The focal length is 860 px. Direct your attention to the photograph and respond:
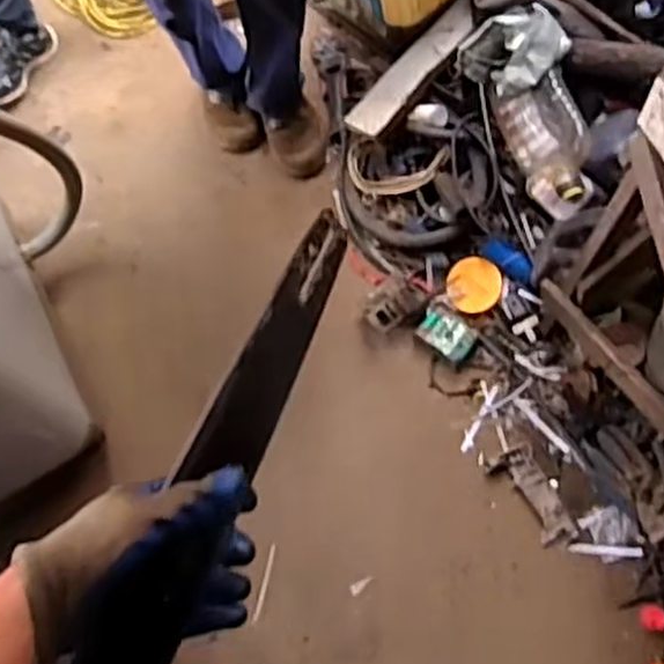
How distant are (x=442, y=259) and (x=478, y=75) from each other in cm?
34.4

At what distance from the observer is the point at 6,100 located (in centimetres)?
190.7

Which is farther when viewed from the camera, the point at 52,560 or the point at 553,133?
the point at 553,133

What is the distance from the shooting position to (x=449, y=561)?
143.0 cm

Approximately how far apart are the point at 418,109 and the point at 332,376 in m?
0.521

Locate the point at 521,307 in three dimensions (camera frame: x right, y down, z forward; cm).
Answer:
(33.6, -4.7, 150.5)

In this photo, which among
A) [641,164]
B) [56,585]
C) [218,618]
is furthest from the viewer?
[641,164]

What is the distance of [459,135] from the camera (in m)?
1.533

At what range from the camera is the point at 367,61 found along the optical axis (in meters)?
1.705

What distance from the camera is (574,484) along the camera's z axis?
1.440m

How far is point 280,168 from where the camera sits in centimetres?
167.8

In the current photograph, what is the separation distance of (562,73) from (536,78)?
47 mm

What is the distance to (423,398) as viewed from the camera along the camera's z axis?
149.4 cm

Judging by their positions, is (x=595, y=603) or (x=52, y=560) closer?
(x=52, y=560)

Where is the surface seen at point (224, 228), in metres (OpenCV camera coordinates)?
(-0.206, -0.206, 1.665)

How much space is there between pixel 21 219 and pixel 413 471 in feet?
2.847

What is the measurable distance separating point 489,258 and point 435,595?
0.578 metres

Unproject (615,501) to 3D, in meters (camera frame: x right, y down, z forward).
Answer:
(0.463, 0.269, 1.417)

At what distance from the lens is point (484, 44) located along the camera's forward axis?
58.72 inches

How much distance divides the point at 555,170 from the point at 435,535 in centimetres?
64.3

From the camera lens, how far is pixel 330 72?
1674mm

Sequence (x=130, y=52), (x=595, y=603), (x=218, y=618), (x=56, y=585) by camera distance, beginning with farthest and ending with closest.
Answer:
(x=130, y=52)
(x=595, y=603)
(x=218, y=618)
(x=56, y=585)

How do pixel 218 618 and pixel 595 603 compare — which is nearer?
pixel 218 618
